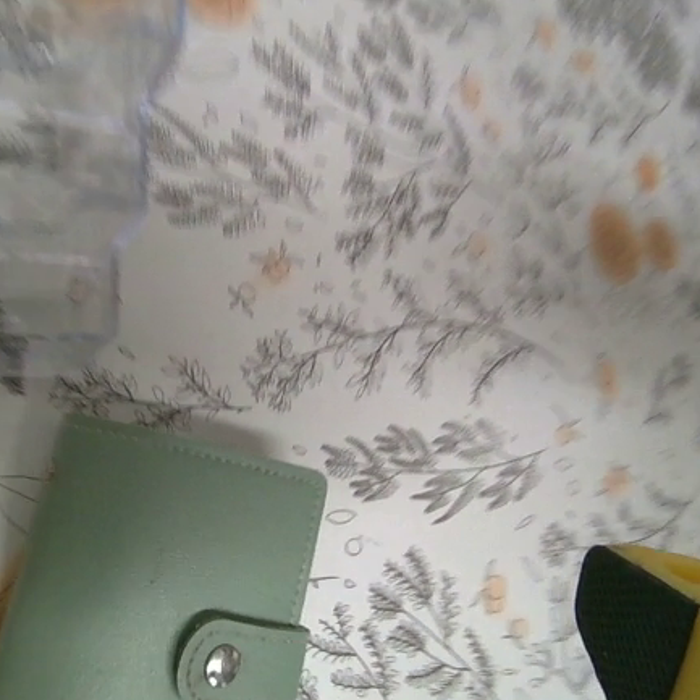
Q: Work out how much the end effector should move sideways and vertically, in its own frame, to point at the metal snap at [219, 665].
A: left: 0.012 m / down: 0.066 m
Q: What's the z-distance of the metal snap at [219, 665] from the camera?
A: about 0.155 m
